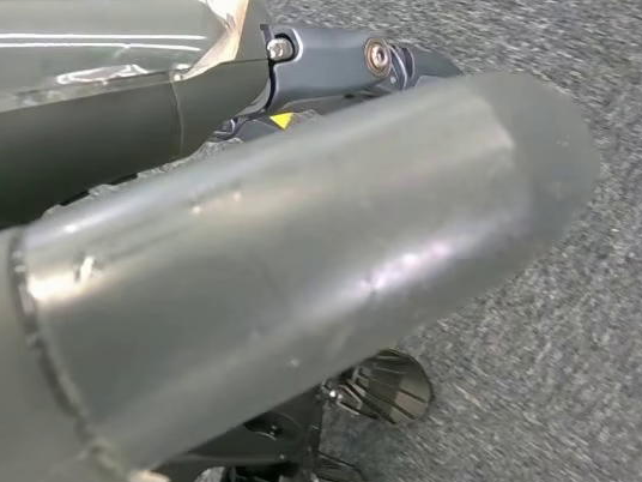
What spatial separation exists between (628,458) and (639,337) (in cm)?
15.9

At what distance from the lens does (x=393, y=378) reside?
732mm

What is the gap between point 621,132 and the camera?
0.67 metres

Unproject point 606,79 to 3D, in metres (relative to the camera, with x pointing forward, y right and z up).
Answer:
(0.680, 0.388, 0.219)

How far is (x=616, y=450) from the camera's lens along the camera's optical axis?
2.150ft

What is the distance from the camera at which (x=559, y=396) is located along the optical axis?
2.254ft

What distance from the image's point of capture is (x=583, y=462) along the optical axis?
67.0 centimetres

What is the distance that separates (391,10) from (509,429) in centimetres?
65.2

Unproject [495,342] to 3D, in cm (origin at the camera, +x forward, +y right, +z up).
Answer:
(72.5, 24.9, -14.4)

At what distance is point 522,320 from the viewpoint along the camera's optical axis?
27.98 inches

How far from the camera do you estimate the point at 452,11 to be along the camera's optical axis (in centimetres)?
76.8

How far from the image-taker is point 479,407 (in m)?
0.73

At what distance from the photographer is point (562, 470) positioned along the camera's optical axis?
681 millimetres

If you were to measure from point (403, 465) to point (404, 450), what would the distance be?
2.4 centimetres

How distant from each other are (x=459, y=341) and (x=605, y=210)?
0.27 m

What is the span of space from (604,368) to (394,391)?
283 millimetres

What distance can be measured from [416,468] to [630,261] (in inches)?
16.62

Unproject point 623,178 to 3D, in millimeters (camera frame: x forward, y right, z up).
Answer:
(667, 404, 84)
